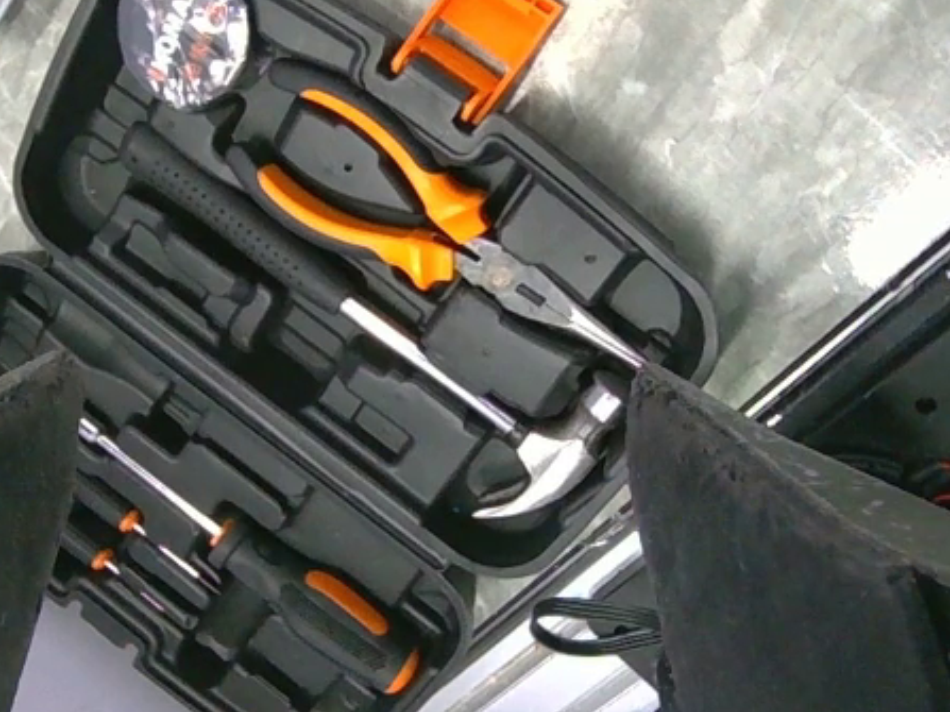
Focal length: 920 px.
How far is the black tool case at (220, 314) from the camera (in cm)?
35.1
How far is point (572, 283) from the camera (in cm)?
30.5
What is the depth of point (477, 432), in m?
0.33
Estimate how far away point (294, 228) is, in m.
0.33
